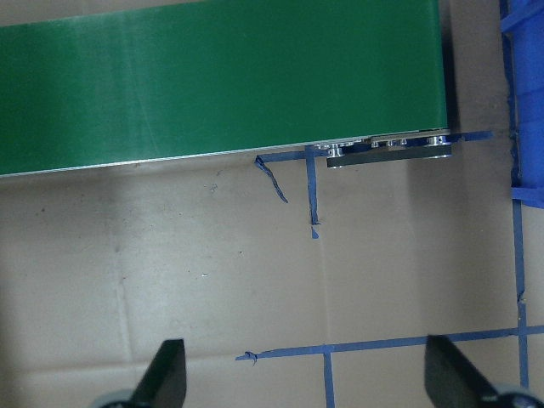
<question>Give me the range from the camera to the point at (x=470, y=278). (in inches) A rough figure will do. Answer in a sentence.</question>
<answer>From the lens, the point at (x=470, y=278) is about 19 inches away.</answer>
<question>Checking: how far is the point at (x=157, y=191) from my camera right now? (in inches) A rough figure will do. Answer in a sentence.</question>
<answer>The point at (x=157, y=191) lies at roughly 19 inches from the camera.</answer>
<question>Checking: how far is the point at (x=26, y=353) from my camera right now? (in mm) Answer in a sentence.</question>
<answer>From where the picture was taken, the point at (x=26, y=353) is about 498 millimeters away.</answer>
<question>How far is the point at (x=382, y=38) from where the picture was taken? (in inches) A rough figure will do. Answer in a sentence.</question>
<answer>In this image, the depth of the point at (x=382, y=38) is roughly 15 inches.</answer>
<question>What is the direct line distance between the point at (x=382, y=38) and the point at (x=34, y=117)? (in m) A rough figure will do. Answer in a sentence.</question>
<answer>The vector from the point at (x=382, y=38) to the point at (x=34, y=117) has a length of 0.36 meters.</answer>
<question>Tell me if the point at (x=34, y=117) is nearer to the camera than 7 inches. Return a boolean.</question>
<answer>False</answer>
